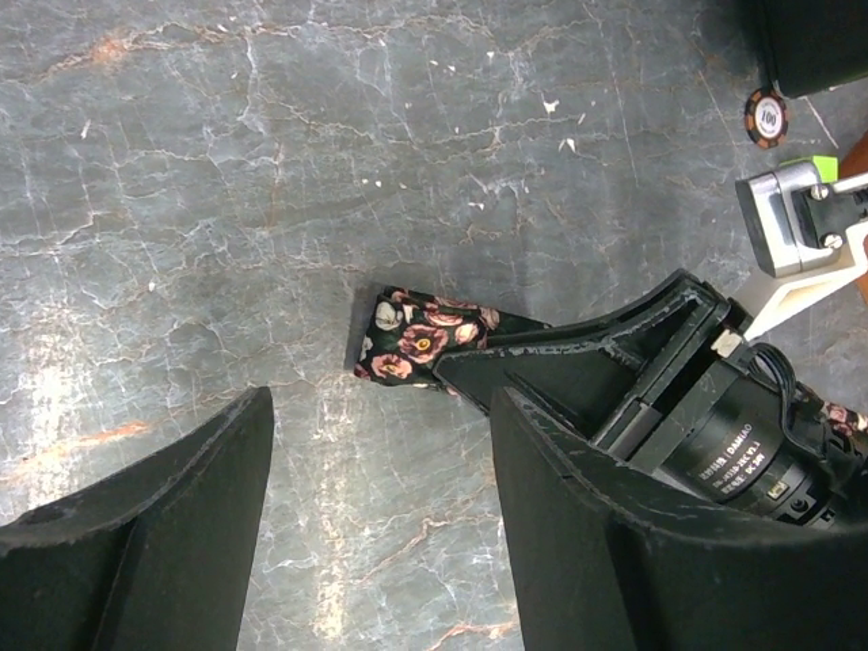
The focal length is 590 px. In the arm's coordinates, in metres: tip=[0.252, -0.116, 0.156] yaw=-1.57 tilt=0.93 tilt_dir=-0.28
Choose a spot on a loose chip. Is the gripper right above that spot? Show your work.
Loose chip: at (766, 117)
Going straight down, the gripper lands at: (278, 366)
Error right in the picture ≈ 0.330 m
Error up in the picture ≈ 0.161 m
Picture right, in the arm's axes = (cos(yaw), sin(yaw)) = (cos(-1.57), sin(-1.57)) = (0.001, -1.000)
Picture up, in the arm's axes = (-sin(yaw), cos(yaw)) = (1.000, 0.001)
Move = error right × picture right + error up × picture up = 0.330 × (0.001, -1.000) + 0.161 × (1.000, 0.001) = (0.161, -0.330) m
New position = tip + move = (0.252, -0.116) + (0.161, -0.330) = (0.413, -0.446) m
Length of the move = √(0.161² + (-0.330)²) = 0.367 m
Lined up (within 0.02 m)? 0.367 ≥ 0.02, so no
